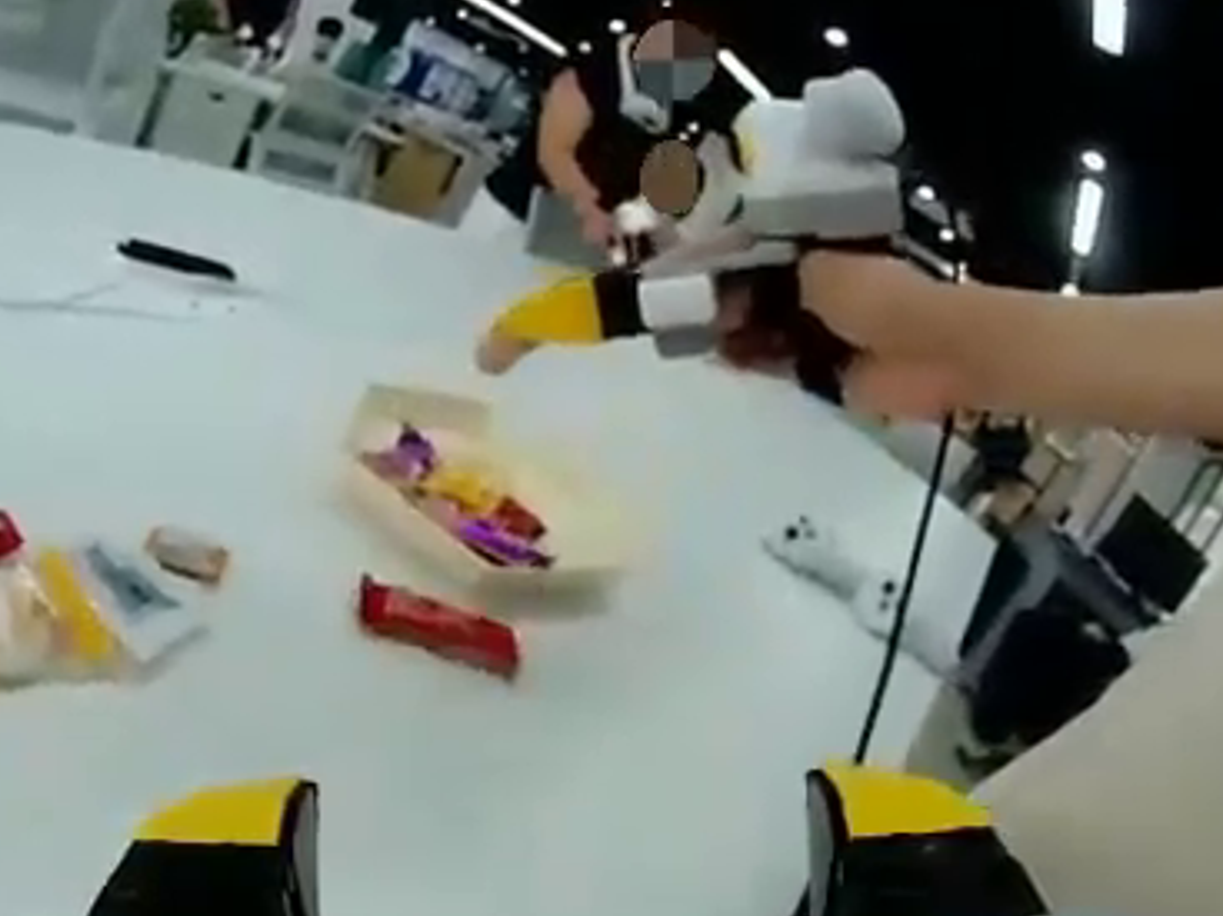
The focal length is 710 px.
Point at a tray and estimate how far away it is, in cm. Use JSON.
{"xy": [591, 541], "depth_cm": 49.2}
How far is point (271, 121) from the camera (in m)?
2.60
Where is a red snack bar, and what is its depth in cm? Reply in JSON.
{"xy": [438, 617], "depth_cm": 33.8}
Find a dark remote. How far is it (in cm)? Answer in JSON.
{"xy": [174, 258], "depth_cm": 56.0}
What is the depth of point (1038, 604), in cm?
230.9
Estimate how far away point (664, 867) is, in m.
0.28
